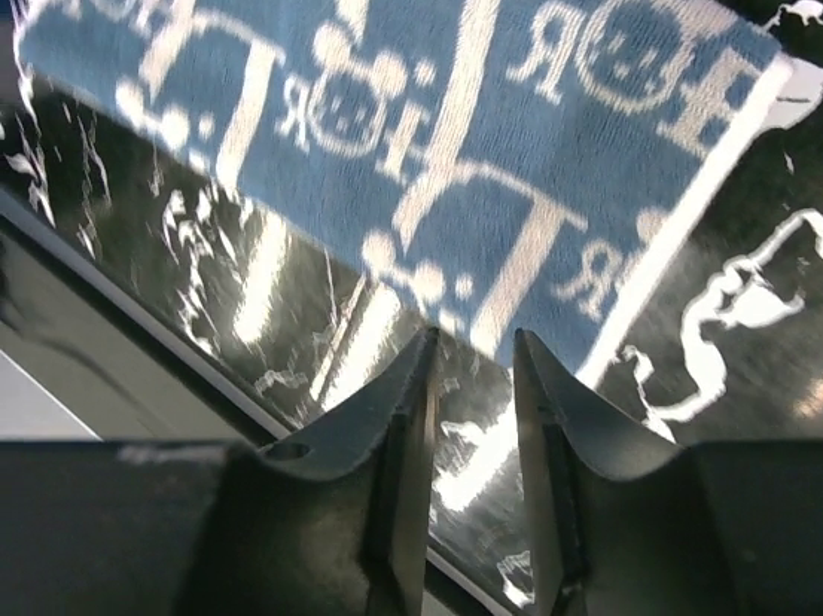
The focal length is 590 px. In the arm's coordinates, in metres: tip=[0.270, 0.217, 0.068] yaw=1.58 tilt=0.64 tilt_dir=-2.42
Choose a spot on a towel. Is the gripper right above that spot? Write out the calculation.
Towel: at (497, 113)
Spot straight below the gripper: (522, 292)
Gap right in the image ~ -0.012 m
Gap up in the image ~ 0.051 m
Image right, in the arm's axes = (cos(yaw), sin(yaw)) = (cos(1.58), sin(1.58)) = (-0.009, 1.000)
Image up, in the arm's axes = (-sin(yaw), cos(yaw)) = (-1.000, -0.009)
Move = gap right * image right + gap up * image up = -0.012 * (-0.009, 1.000) + 0.051 * (-1.000, -0.009) = (-0.051, -0.012) m
New position = tip + move = (0.270, 0.217) + (-0.051, -0.012) = (0.219, 0.205) m
Distance to move = sqrt((-0.051)**2 + (-0.012)**2) = 0.052 m
Lined up (within 0.02 m)? 0.052 >= 0.02, so no
